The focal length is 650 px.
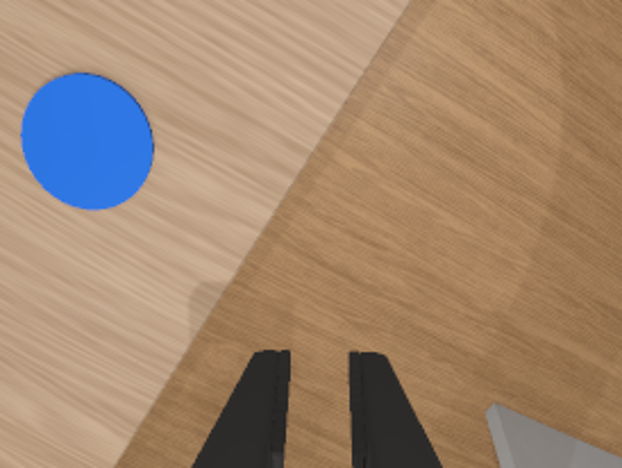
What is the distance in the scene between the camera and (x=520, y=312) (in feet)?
4.344

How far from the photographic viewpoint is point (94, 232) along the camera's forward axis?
0.435 metres

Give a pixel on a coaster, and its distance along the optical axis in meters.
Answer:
(87, 141), 0.401 meters

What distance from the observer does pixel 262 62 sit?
1.247 feet

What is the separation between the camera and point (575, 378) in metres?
1.406

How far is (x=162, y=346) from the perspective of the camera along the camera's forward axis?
476 mm

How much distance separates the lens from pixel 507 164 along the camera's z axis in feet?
3.864

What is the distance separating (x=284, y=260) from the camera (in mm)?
1278
